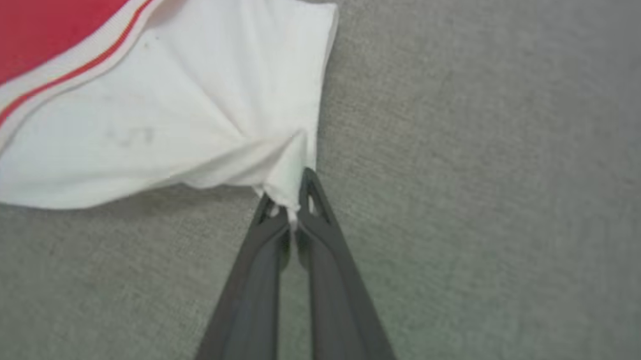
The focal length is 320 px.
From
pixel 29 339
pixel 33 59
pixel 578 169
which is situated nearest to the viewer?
pixel 29 339

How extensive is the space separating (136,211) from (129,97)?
0.052 m

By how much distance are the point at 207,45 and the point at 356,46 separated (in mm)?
71

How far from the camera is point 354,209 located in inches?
5.11

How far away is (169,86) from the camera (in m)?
0.131

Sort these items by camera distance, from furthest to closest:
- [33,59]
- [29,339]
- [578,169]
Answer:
[578,169] → [33,59] → [29,339]

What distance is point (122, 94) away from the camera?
0.129 metres

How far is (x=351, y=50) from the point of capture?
147 millimetres

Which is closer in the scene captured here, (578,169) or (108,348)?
(108,348)

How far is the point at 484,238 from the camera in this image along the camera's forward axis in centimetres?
13.8

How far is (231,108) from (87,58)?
0.251 ft

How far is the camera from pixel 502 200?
0.144m

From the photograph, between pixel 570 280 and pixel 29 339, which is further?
pixel 570 280

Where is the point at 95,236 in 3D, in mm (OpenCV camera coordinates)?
(-89, 23, 115)

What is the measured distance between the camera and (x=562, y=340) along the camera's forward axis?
134 millimetres

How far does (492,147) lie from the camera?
0.150m

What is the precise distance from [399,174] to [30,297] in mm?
153

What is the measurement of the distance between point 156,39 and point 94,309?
0.118 m

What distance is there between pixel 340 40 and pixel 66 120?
0.130 metres

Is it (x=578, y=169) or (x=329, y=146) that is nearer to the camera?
(x=329, y=146)

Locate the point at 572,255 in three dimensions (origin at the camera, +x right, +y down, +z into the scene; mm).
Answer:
(110, 33, 144)

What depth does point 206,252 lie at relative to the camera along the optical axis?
122mm

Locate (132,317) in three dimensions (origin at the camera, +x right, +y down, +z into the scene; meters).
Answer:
(-0.069, 0.051, 0.110)
